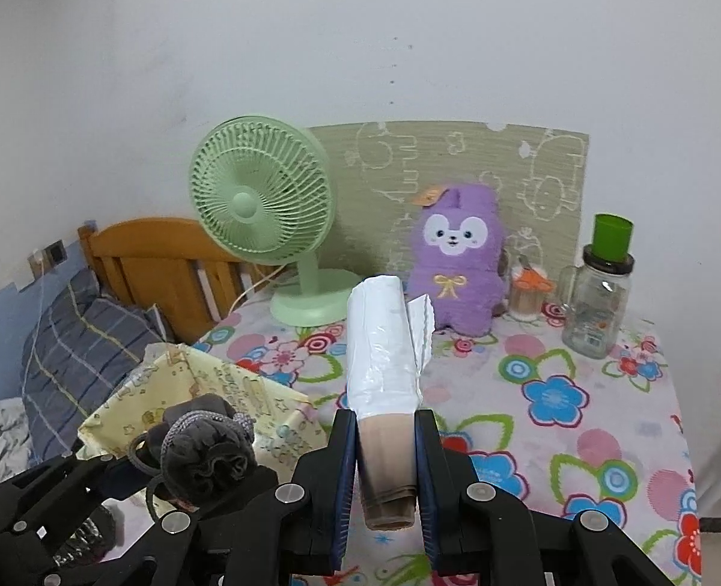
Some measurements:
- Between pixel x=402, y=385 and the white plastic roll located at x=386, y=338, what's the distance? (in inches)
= 0.8
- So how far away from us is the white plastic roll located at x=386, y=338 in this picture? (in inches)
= 5.3
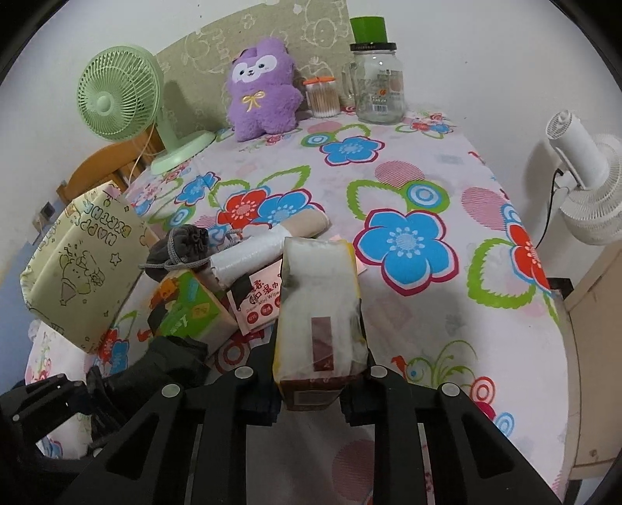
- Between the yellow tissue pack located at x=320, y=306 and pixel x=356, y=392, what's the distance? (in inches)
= 1.3
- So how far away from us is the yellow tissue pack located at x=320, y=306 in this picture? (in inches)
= 3.2
